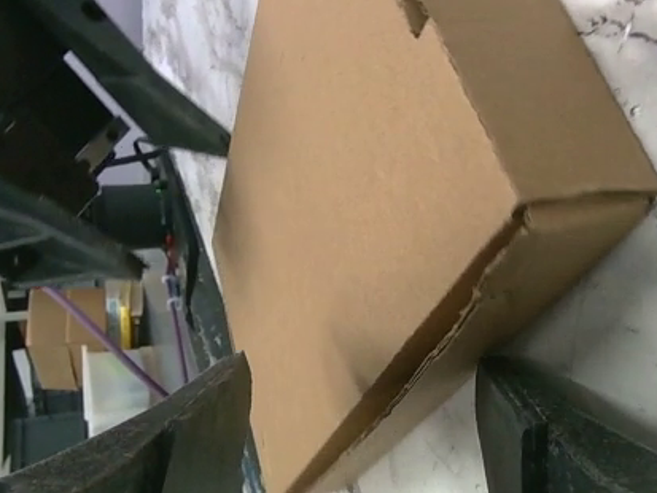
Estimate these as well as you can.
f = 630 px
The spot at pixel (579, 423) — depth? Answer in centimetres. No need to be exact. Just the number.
9

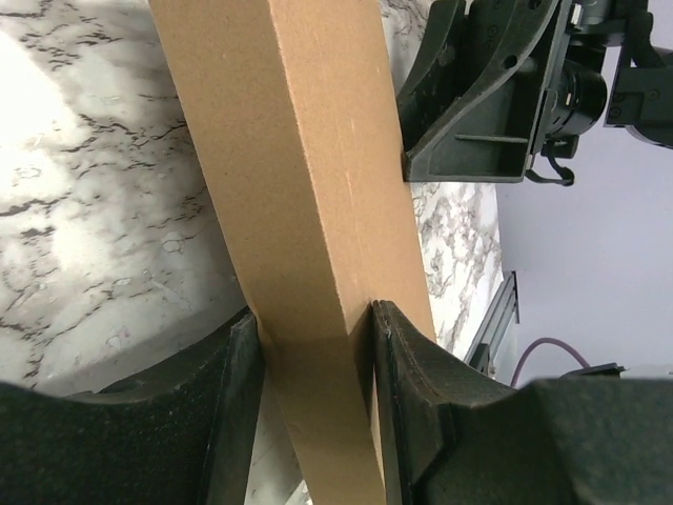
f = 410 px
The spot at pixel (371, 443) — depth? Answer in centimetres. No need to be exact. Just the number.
13

